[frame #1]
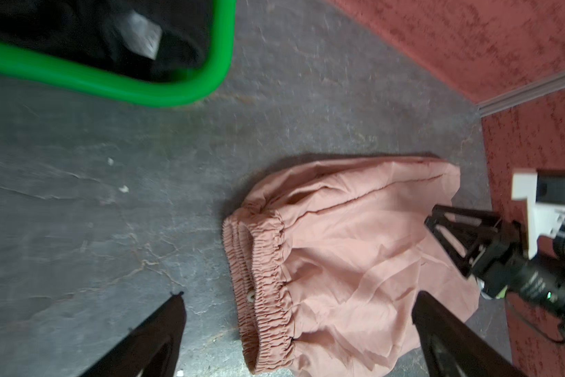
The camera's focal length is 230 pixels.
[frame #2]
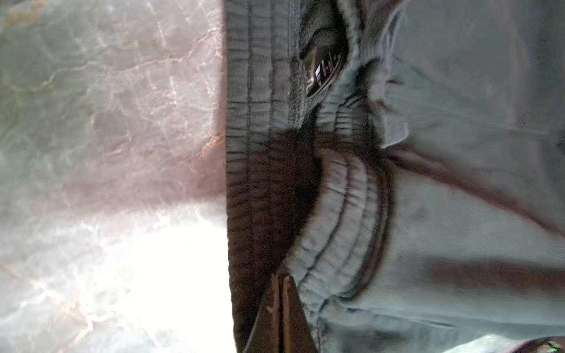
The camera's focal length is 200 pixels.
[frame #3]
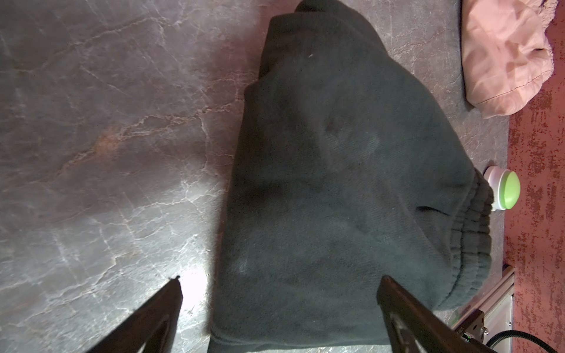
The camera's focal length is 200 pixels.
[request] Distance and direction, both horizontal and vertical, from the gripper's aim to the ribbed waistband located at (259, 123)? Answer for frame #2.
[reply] 0.012m to the left / 0.057m up
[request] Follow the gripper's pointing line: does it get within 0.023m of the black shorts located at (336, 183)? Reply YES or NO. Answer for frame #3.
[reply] NO
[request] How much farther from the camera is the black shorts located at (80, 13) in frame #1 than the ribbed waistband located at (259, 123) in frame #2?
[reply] 0.042m
